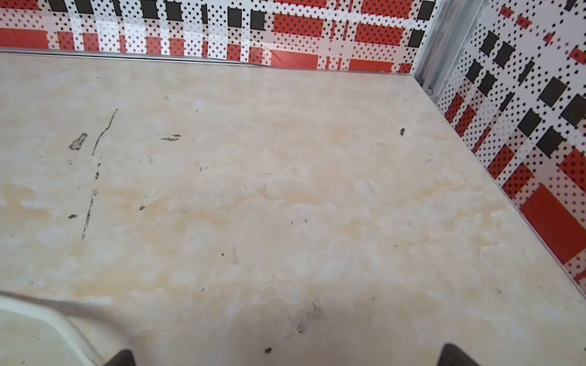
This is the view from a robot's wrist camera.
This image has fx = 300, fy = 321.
Relative to the camera, the spot at pixel <74, 355> sits at a depth of 15 cm.
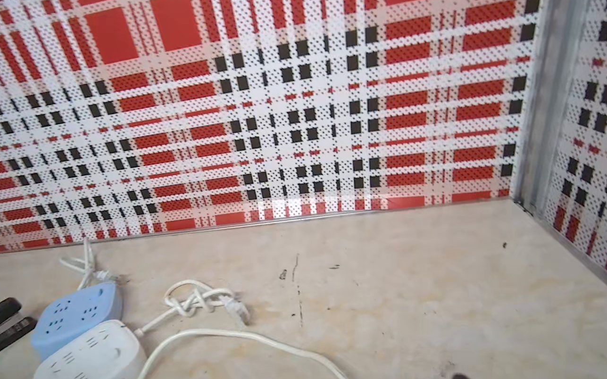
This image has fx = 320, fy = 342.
Relative to the camera, the spot at pixel <360, 162> sits at a depth of 62 cm.
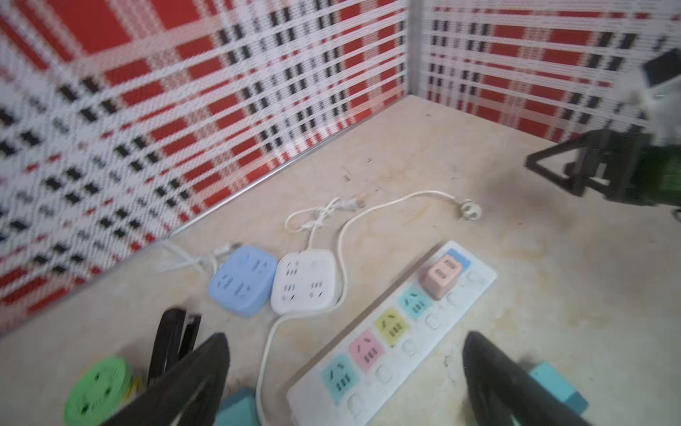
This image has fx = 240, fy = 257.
Relative to the camera, the spot at pixel <146, 214> sits at a depth of 53 cm.
